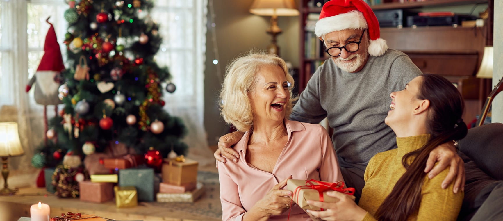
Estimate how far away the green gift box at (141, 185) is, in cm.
351.6
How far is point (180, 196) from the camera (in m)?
3.539
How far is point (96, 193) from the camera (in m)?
3.477
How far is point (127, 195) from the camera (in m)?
3.383
